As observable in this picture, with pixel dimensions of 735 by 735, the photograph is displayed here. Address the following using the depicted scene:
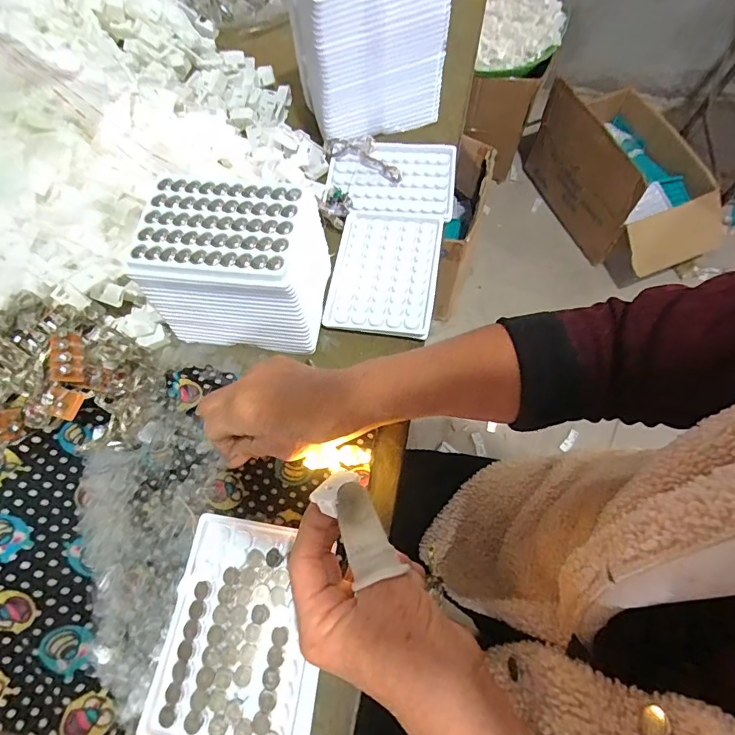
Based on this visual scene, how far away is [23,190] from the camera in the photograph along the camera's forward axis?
0.390m

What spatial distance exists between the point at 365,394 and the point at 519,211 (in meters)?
1.192

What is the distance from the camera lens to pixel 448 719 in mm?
206

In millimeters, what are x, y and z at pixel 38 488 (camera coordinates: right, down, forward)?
(-242, 89, 338)

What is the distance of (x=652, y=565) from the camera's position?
213 millimetres

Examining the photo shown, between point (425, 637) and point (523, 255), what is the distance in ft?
3.934

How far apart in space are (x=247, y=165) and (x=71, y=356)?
0.830 ft

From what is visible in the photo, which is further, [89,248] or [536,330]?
[89,248]

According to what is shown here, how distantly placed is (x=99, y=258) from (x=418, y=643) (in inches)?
15.74

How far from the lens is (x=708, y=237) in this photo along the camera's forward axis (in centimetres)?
122.3

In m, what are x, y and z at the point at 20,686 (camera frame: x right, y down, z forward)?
(-0.235, 0.216, 0.310)

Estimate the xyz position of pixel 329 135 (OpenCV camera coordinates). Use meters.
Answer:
(-0.040, -0.244, 0.485)

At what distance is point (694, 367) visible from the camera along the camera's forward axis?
269 mm

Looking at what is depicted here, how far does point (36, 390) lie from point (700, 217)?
55.04 inches

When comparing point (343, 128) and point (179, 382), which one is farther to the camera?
point (343, 128)

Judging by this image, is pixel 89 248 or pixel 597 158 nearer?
pixel 89 248

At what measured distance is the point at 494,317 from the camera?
1233 mm

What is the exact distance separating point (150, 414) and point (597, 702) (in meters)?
0.362

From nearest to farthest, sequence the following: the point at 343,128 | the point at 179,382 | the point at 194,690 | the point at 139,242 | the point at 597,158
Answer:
the point at 194,690 < the point at 139,242 < the point at 179,382 < the point at 343,128 < the point at 597,158

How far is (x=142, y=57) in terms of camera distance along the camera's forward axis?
55.0 cm

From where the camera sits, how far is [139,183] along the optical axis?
15.54 inches

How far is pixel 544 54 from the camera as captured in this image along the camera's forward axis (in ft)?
3.717

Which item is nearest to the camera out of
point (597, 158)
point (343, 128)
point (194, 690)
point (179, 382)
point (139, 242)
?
point (194, 690)
